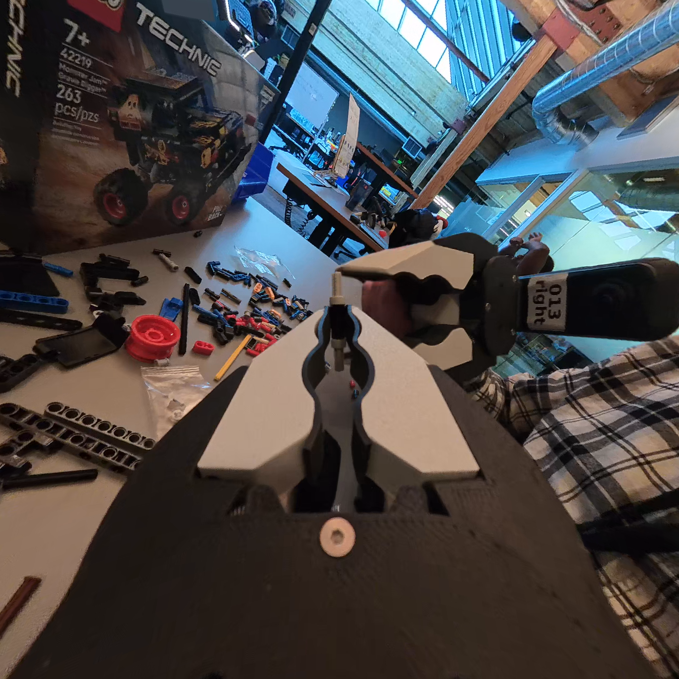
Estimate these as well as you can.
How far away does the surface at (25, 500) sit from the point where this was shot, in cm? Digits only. 12.5
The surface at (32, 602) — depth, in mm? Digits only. 108
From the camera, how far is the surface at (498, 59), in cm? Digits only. 412.1
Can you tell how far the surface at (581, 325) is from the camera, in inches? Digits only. 7.1
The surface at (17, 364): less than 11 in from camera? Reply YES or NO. YES
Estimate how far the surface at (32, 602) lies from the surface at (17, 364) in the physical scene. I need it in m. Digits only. 0.111
